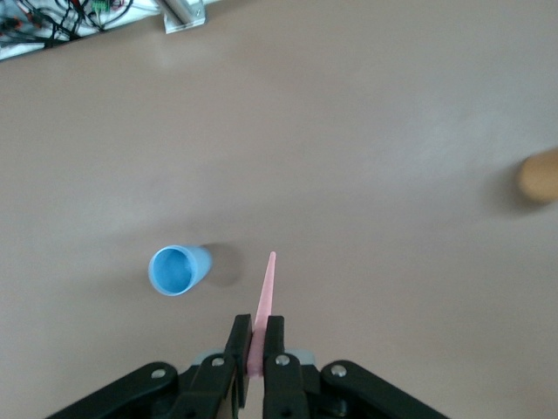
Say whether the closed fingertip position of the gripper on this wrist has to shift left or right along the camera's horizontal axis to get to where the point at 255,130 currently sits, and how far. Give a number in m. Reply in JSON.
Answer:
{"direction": "left", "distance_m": 0.037}

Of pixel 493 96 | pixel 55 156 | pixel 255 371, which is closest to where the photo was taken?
pixel 255 371

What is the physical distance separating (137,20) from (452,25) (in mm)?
577

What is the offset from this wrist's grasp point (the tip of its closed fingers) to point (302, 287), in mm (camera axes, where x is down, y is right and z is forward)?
(78, 48, 441)

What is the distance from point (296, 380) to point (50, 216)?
2.479 feet

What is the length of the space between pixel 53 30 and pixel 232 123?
410 mm

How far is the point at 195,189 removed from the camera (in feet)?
2.082

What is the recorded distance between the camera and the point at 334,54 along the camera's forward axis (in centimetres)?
59.0

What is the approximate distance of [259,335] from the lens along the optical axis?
15.4cm

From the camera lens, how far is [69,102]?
2.220 ft

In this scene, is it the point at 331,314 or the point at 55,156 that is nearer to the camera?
the point at 331,314

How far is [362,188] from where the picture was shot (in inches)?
23.05

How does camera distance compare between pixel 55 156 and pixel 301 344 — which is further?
pixel 55 156

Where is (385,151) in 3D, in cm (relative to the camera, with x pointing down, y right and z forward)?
(-10.2, 17.9, 57.8)

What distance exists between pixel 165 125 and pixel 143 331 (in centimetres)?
40.2

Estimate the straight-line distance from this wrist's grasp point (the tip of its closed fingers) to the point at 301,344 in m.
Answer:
0.481

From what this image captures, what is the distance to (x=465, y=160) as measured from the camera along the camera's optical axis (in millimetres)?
557

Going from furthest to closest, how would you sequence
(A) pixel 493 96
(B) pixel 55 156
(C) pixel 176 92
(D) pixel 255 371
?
1. (B) pixel 55 156
2. (C) pixel 176 92
3. (A) pixel 493 96
4. (D) pixel 255 371

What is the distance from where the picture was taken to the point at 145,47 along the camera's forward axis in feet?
2.126

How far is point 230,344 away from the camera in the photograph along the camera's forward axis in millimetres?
131

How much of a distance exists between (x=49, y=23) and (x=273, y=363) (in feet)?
2.692

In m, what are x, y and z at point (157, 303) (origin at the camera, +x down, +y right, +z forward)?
(0.179, -0.240, 0.651)

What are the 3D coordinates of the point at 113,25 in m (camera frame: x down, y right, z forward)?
(-0.363, -0.329, 0.656)

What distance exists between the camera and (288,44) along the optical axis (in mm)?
603

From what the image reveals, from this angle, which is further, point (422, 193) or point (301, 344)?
point (301, 344)

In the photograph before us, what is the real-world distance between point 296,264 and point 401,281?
18.2cm

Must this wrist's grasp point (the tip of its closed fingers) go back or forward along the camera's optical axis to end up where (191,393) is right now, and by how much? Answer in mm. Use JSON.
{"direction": "back", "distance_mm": 70}
